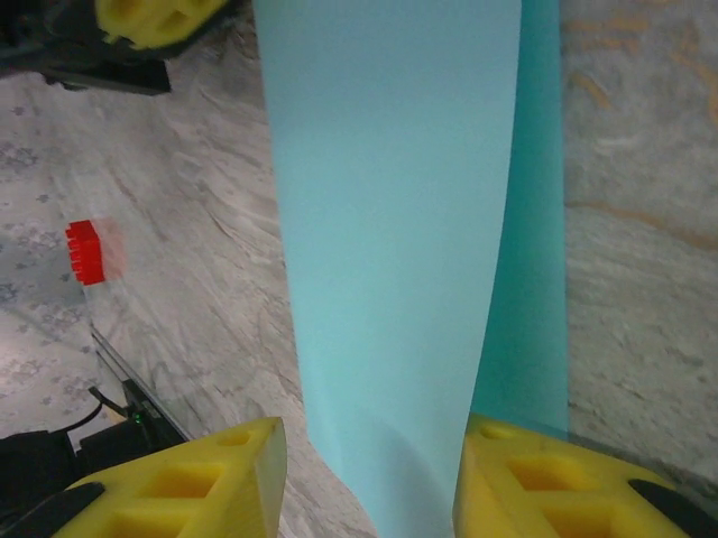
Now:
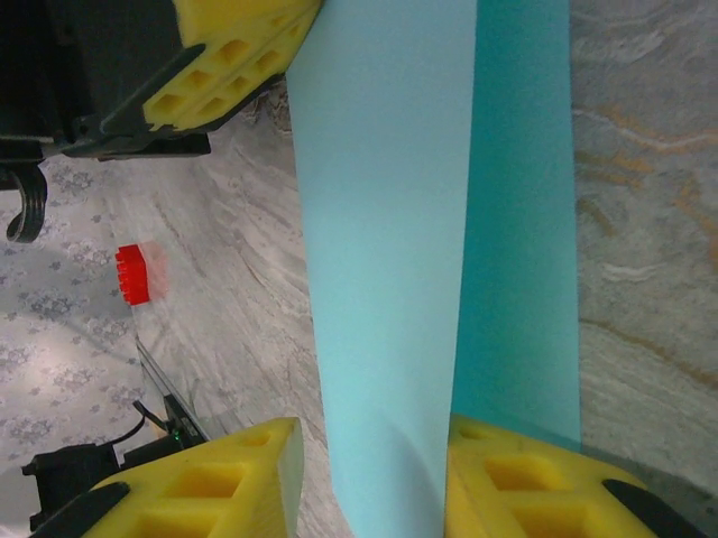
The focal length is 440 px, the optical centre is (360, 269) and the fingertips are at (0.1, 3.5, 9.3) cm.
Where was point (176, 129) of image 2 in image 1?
[133, 46]
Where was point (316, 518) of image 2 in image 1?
[291, 480]
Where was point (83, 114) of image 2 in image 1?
[26, 13]
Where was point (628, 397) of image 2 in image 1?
[621, 277]
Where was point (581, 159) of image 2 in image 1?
[575, 29]
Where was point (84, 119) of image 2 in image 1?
[27, 18]
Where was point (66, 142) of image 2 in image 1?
[8, 46]
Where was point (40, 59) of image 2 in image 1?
out of view
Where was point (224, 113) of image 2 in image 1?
[187, 36]
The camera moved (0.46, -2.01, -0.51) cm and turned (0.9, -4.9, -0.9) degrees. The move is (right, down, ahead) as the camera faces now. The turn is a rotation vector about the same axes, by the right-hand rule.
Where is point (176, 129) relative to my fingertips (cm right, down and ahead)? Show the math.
In image 1: (133, 46)
Lens distortion: small
With the camera's turn undone = (133, 46) rotated by (-0.9, 4.9, 0.9) degrees = (183, 60)
Shift in y = 60 - 129 = -69 px
Pixels from centre = 60 - 269 = -209 px
Depth = (focal length × move down - pixels from centre × move ahead) / shift = (440 × (-2.01) - (-209) × (-0.51)) / (-69) = (-884.4 - 106.59) / (-69) = -990.99 / (-69) = 14.4 cm
Right of the camera = (x - centre x) × depth / focal length = (176 - 360) × 14.4 / 440 = -6.0 cm
Down from the camera = (y - centre y) × depth / focal length = (129 - 269) × 14.4 / 440 = -4.6 cm
From the fingertips = (right, down, depth) - fingertips = (-6.0, -4.6, 14.4) - (0.1, 3.5, 9.3) = (-6.1, -8.1, 5.1) cm
Would closing now pinch that exact spot? no
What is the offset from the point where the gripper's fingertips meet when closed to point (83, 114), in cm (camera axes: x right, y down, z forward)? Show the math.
In image 1: (26, 13)
Lens distortion: small
With the camera's turn undone = (26, 13) rotated by (-0.9, 4.9, 0.9) degrees = (88, 32)
Shift in y = 32 - 114 = -82 px
Pixels from centre = 32 - 269 = -237 px
Depth = (focal length × move down - pixels from centre × move ahead) / shift = (440 × (-2.01) - (-237) × (-0.51)) / (-82) = (-884.4 - 120.87) / (-82) = -1005.27 / (-82) = 12.3 cm
Right of the camera ≈ -7.9 cm
Down from the camera ≈ -4.4 cm
From the fingertips = (right, down, depth) - fingertips = (-7.9, -4.4, 12.3) - (0.1, 3.5, 9.3) = (-8.0, -7.9, 3.0) cm
Would closing now pinch that exact spot? no
